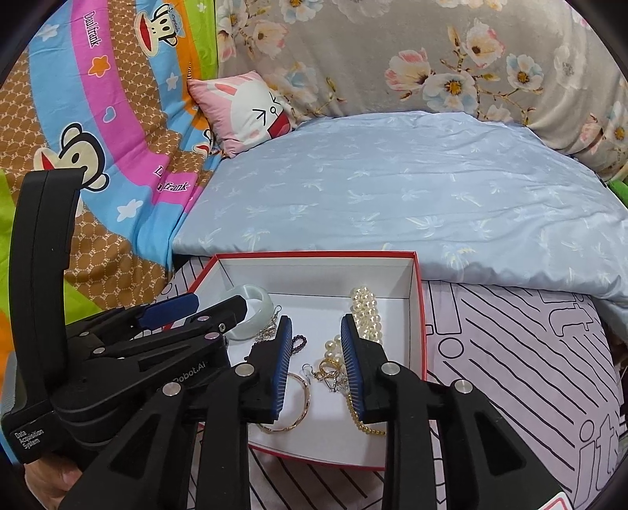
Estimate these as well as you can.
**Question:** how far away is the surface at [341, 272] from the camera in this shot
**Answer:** around 24.9 centimeters

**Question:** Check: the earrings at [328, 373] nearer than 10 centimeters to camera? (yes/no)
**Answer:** no

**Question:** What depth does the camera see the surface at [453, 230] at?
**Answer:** around 26.8 centimeters

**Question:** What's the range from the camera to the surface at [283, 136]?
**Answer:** around 81.8 centimeters

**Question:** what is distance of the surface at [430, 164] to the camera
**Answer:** around 43.9 centimeters

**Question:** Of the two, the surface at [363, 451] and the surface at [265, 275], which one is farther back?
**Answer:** the surface at [265, 275]

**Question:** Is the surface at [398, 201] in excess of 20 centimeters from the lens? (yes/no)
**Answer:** yes

